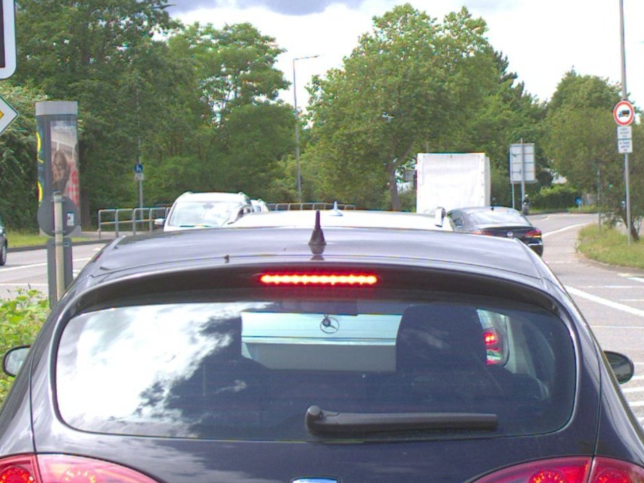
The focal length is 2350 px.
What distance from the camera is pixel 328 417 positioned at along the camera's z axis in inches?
216

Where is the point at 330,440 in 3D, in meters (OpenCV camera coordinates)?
(0.02, 0.46, 5.44)

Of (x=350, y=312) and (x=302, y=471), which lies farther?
(x=350, y=312)

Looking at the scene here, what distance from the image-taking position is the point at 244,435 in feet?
17.6

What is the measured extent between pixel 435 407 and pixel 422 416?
10cm

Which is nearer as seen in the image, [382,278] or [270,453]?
[270,453]

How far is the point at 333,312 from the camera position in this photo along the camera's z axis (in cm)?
513

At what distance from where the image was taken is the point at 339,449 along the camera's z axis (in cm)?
486

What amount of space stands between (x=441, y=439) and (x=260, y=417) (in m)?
0.60

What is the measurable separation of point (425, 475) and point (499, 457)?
16 centimetres

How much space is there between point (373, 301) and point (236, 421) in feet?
1.47

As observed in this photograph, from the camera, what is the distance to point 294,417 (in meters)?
5.46

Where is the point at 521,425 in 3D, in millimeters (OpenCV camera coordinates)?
(452, 416, 5332)

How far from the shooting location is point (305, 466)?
4.87 meters

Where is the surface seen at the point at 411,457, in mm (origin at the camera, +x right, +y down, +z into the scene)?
(183, 442, 4826)

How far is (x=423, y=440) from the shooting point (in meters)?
5.00

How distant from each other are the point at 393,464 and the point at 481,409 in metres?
0.68

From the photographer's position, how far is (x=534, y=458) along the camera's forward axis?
4.82 m

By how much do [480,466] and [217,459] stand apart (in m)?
0.55

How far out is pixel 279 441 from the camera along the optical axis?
5244mm
